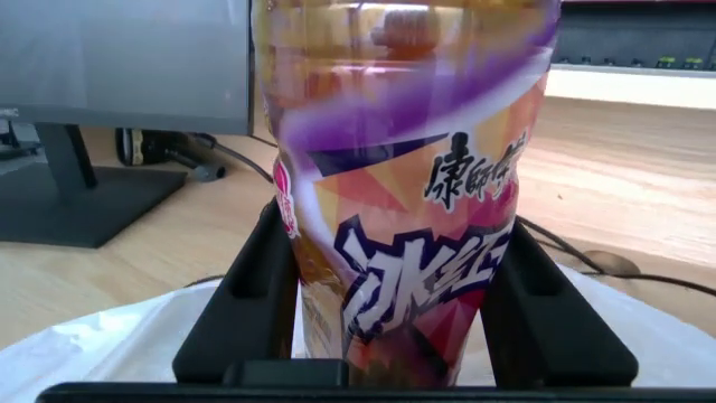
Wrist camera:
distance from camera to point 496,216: 0.077 metres
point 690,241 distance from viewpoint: 0.344 metres
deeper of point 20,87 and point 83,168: Point 83,168
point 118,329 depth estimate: 0.145 metres
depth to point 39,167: 0.484 metres
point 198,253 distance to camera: 0.343 metres
